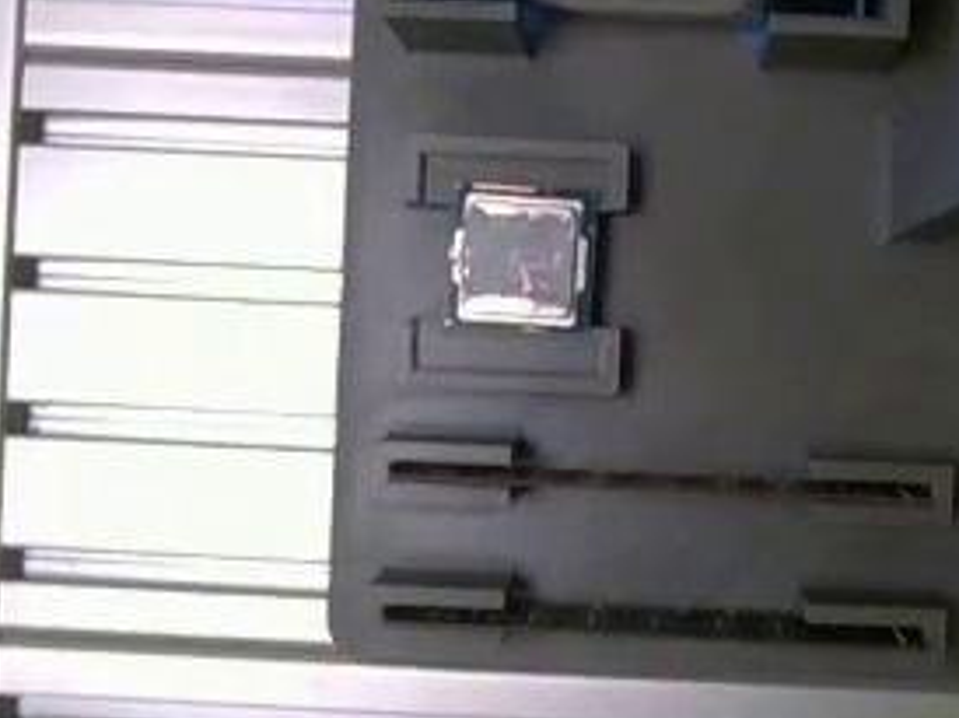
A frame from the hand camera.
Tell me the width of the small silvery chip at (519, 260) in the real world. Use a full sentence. The true width of the small silvery chip at (519, 260) is 35mm.
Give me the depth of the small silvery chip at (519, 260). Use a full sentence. Looking through the camera, the small silvery chip at (519, 260) is about 351mm away.
